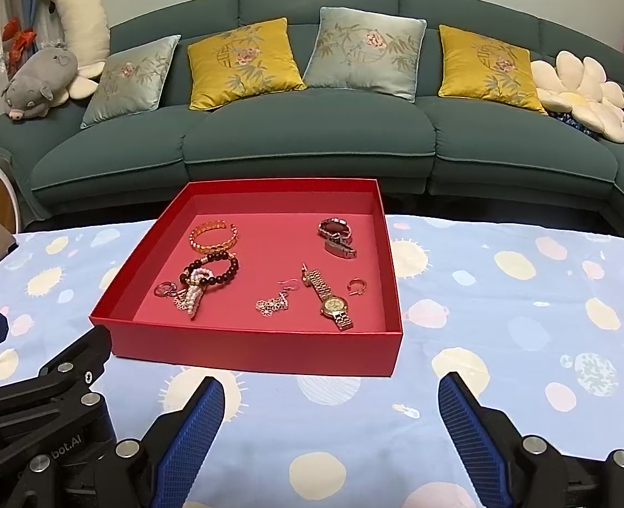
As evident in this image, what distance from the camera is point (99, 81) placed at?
4.011 feet

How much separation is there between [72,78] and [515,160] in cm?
174.0

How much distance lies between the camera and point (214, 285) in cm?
32.6

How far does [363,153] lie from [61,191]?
3.348ft

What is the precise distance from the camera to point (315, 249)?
1.204 ft

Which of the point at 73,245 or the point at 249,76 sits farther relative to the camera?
the point at 249,76

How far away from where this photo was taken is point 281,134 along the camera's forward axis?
2.856ft

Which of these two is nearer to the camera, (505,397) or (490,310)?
(505,397)

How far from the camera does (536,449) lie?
5.7 cm

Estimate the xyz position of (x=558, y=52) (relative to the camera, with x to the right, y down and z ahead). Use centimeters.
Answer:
(116.9, -102.7, 111.7)

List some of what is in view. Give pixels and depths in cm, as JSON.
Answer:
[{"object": "blue planet-print counter", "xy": [523, 397], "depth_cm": 20.4}]

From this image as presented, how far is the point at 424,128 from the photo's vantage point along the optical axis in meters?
0.86

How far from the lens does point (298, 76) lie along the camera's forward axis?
1.16 meters

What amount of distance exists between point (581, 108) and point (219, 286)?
1.39m

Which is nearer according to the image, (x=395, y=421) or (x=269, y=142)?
(x=395, y=421)

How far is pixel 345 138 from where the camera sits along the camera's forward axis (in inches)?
33.69

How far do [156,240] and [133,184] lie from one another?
0.74 metres

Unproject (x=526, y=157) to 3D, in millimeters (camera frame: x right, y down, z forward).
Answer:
(604, -292, 807)
